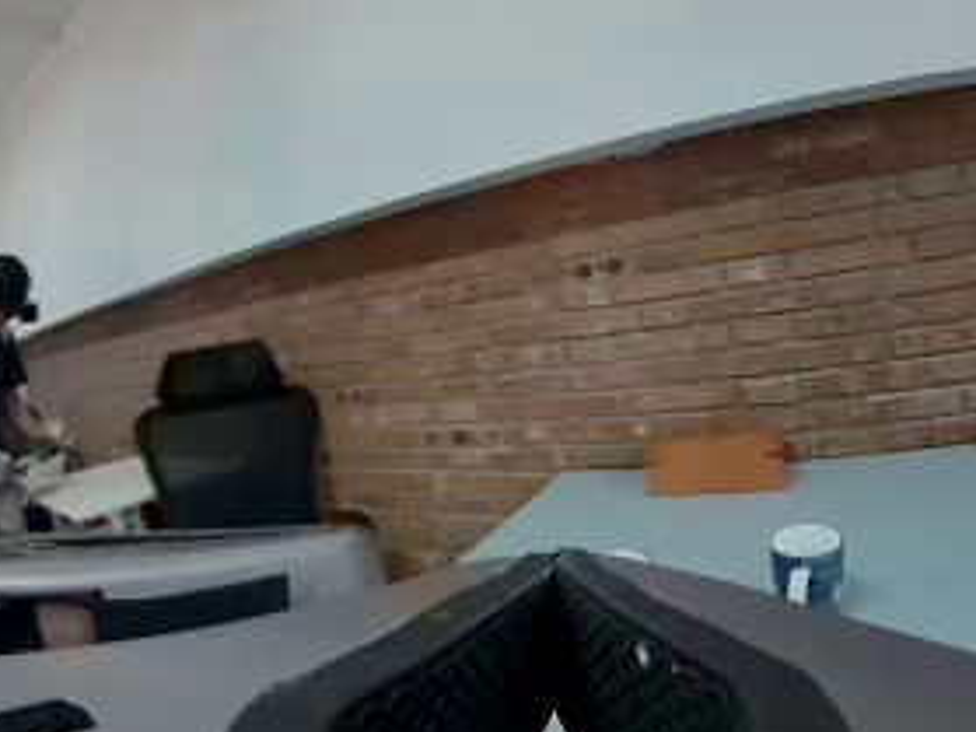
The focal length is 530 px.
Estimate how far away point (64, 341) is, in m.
2.44
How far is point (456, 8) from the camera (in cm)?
107.0
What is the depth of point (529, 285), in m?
1.18
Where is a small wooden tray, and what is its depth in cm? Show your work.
Position in the image: (697, 464)
Edge pixels: (645, 467), (781, 460)
Size in pixels = √((781 - 645)² + (467 - 460)²) = 136 px
Physical size ≈ 23.7 cm
Depth = focal length · physical size / size in pixels = 530 · 23.7 / 136 = 92.4 cm
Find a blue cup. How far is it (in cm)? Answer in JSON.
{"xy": [806, 551], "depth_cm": 47.9}
